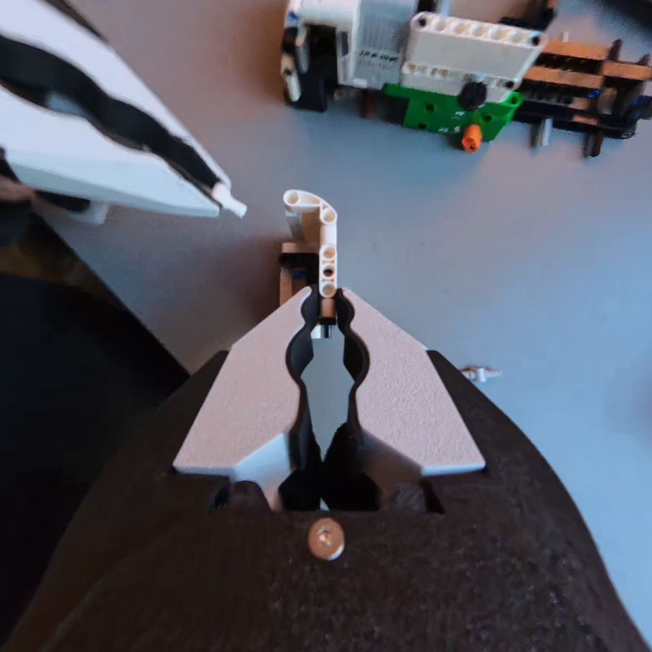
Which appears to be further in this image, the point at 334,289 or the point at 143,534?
the point at 334,289

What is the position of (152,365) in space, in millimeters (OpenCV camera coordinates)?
(-110, 25, 201)

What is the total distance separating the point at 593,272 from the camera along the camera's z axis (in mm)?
186

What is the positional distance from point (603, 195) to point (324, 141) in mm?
175

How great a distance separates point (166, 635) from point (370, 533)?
0.099 feet

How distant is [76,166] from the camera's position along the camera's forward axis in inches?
4.18

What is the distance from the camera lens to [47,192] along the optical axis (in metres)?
0.131

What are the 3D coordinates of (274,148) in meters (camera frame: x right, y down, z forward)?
(-0.032, -0.114, 0.198)

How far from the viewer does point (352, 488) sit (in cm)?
19.2

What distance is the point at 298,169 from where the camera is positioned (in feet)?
0.646

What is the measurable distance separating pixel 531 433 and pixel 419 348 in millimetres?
144

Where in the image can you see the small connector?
(478, 373)

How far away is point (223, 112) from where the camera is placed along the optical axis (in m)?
0.200

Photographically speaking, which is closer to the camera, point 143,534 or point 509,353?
point 143,534

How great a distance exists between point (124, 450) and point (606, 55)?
1.010ft

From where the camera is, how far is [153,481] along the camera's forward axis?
0.062m

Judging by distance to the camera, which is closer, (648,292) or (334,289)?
(334,289)

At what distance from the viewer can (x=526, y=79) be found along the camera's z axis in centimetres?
17.0

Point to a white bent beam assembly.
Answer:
(328, 241)
